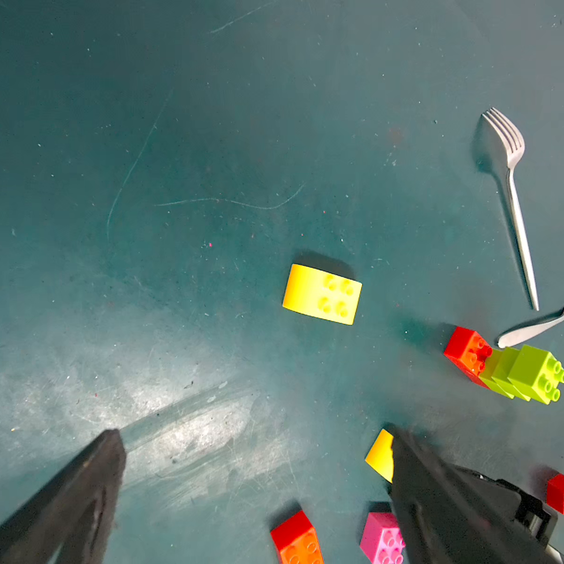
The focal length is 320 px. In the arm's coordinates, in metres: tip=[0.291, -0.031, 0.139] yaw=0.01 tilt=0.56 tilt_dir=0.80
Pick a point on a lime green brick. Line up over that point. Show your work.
Lime green brick: pixel (536, 377)
Where the gripper would land: (183, 337)
Offset right in the image ≈ 0.265 m
Offset up in the image ≈ -0.043 m
Image right, in the arm's axes = (cos(yaw), sin(yaw)) = (cos(0.01), sin(0.01)) = (1.000, 0.010)
Image up, in the arm's axes = (-sin(yaw), cos(yaw)) = (-0.010, 1.000)
Move = offset right × image right + offset up × image up = 0.265 × (1.000, 0.010) + (-0.043) × (-0.010, 1.000) = (0.265, -0.040) m
New position = tip + move = (0.291, -0.031) + (0.265, -0.040) = (0.556, -0.071) m
Length of the move = √(0.265² + (-0.040)²) = 0.268 m
Lined up already (within 0.02 m)? 0.268 ≥ 0.02, so no
